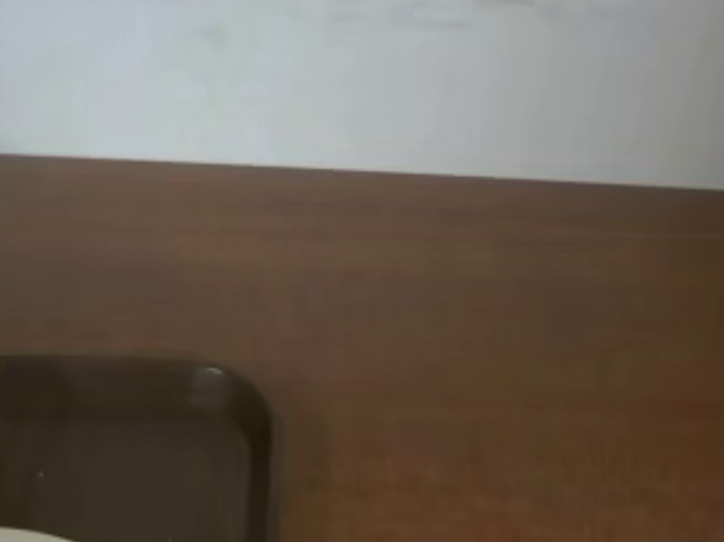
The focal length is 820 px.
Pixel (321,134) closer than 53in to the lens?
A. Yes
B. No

A.

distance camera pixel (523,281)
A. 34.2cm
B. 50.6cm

B.

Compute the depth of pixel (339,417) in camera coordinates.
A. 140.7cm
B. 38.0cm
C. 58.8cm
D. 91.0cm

B.

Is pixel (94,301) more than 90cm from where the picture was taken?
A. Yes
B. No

B.

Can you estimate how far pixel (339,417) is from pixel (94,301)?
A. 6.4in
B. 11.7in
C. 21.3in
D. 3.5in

A.

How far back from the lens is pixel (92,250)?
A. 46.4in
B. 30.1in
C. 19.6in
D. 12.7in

C.

